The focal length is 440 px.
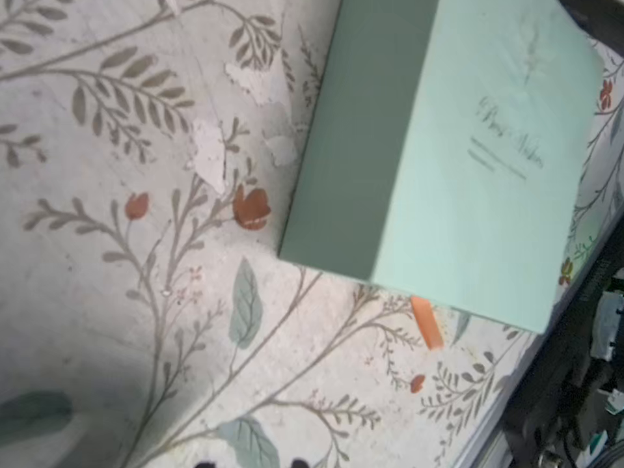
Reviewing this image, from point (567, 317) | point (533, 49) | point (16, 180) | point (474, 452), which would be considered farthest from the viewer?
point (567, 317)

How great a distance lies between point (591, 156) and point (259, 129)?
0.213 meters

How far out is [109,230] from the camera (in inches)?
3.74

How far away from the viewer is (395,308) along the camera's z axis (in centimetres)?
16.6

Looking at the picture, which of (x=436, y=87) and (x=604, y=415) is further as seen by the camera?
(x=604, y=415)

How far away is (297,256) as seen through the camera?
122mm

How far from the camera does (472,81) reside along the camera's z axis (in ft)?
0.378

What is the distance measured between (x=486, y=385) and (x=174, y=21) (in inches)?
7.62

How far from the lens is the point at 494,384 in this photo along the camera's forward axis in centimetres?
21.8

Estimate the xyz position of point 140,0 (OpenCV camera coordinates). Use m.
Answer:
(-0.039, -0.049, 0.095)

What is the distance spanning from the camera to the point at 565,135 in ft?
0.487

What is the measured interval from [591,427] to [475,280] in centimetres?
18.6

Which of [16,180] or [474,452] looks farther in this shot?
[474,452]

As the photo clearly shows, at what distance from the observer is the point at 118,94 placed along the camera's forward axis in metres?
0.093

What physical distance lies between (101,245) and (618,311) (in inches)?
10.42

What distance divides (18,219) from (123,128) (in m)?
0.029

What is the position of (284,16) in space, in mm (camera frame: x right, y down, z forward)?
(-8, -56, 121)

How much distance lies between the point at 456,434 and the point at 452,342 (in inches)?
1.63

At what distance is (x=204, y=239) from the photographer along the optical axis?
11.1cm

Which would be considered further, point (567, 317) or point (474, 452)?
point (567, 317)

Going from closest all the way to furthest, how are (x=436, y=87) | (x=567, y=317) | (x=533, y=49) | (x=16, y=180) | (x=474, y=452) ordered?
(x=16, y=180) < (x=436, y=87) < (x=533, y=49) < (x=474, y=452) < (x=567, y=317)

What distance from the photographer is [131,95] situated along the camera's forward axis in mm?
95

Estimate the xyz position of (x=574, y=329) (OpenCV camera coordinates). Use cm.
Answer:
(13.3, 4.7, 25.1)
